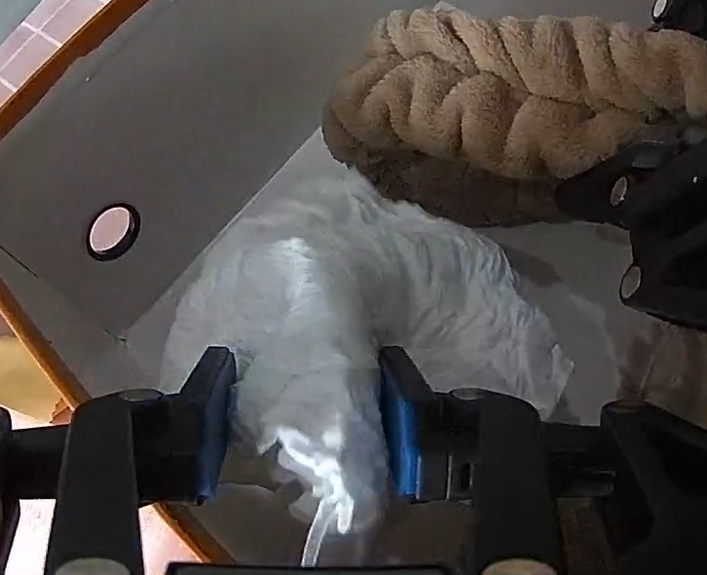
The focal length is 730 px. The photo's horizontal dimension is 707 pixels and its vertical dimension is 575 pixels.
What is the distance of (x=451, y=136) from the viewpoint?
187 mm

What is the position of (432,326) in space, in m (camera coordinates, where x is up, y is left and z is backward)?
(-0.009, -0.018, -0.166)

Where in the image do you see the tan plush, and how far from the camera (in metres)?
(509, 97), 0.179 metres

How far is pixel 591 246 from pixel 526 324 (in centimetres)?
8.1

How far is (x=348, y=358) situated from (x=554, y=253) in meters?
0.128

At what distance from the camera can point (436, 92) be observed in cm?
18.9

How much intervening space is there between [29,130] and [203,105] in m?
0.068

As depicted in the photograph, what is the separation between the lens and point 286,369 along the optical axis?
13.4 cm

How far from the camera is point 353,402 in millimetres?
130

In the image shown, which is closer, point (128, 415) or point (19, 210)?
point (128, 415)

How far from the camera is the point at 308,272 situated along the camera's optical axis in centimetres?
14.3

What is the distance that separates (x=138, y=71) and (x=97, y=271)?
2.97 inches

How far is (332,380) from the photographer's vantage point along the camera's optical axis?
131 mm

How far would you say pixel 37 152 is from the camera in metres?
0.215

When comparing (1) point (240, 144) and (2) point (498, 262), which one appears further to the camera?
(1) point (240, 144)

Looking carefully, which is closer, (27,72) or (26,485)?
(26,485)

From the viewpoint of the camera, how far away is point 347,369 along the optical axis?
0.133 m

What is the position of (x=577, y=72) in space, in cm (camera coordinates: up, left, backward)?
(5.2, -5.6, -16.9)

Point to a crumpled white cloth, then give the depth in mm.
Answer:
[373,283], 158 mm
